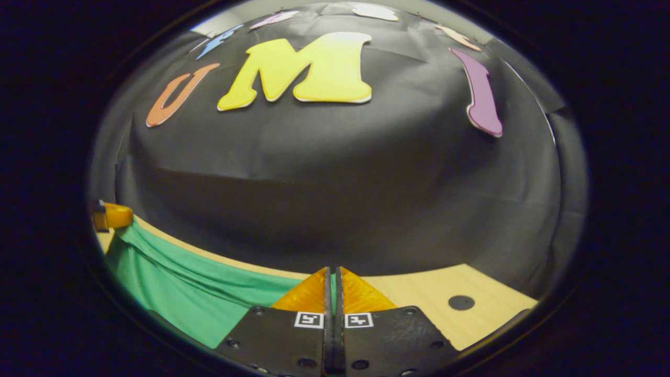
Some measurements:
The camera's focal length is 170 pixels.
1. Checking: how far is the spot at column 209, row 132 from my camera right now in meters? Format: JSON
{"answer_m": 0.255}
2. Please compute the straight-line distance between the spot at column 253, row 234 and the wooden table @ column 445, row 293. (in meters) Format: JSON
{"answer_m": 0.385}
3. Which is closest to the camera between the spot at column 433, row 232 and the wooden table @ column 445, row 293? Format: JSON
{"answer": "wooden table @ column 445, row 293"}
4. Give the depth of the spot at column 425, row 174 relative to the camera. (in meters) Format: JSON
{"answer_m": 0.265}
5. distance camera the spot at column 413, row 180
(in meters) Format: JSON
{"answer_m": 0.268}
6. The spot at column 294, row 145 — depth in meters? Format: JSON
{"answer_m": 0.261}
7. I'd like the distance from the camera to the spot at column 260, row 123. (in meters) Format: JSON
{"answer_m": 0.261}
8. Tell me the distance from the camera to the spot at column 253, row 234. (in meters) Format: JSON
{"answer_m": 0.284}
